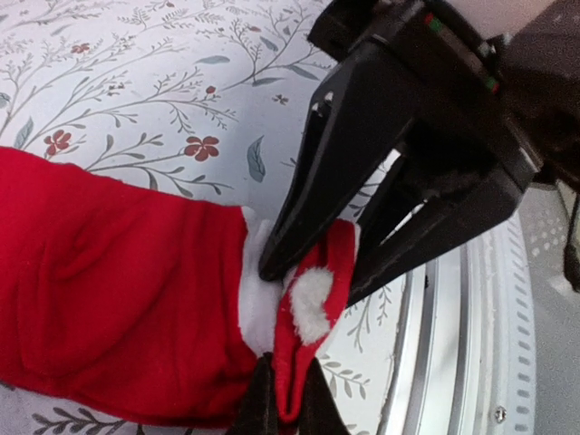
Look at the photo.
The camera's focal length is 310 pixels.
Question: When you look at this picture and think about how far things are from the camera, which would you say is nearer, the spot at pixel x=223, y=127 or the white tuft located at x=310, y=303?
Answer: The white tuft located at x=310, y=303

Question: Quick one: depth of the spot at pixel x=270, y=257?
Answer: Around 9.7 cm

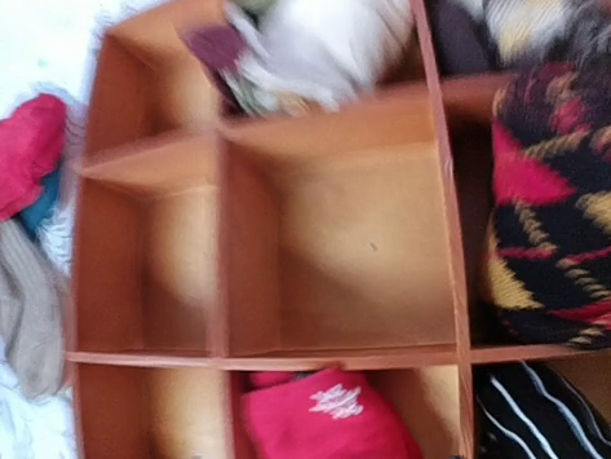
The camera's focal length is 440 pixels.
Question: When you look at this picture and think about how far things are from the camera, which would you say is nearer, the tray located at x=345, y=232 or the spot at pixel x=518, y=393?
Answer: The spot at pixel x=518, y=393

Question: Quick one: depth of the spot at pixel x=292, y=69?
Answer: Around 15.1 cm

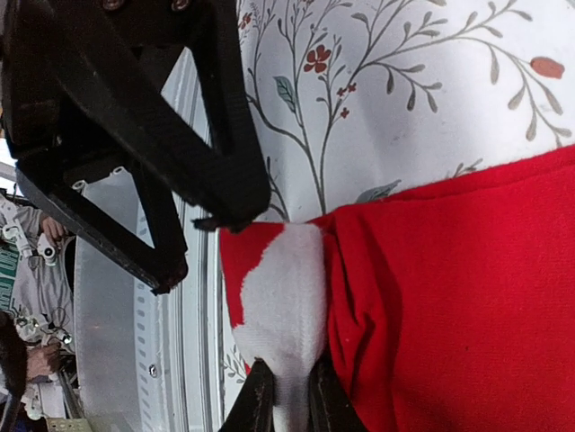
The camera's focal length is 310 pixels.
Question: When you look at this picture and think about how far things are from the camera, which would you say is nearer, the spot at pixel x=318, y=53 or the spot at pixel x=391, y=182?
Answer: The spot at pixel x=391, y=182

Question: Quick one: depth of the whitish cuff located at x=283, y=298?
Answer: Around 8.4 cm

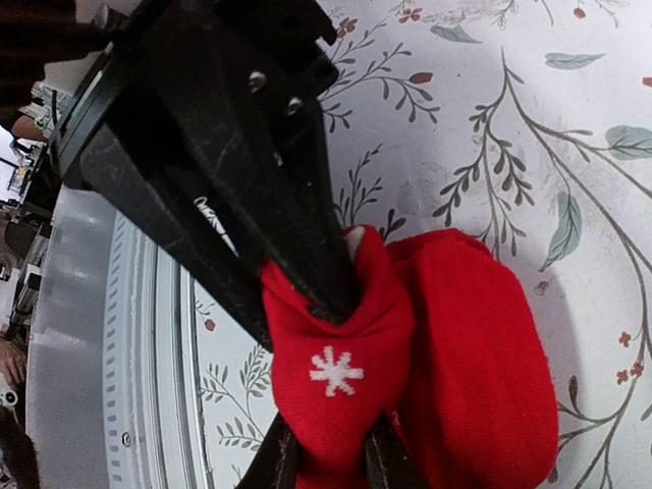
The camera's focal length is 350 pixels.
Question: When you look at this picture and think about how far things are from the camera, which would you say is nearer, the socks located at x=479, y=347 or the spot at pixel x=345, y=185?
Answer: The socks located at x=479, y=347

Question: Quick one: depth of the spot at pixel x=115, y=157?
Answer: Around 7.5 cm

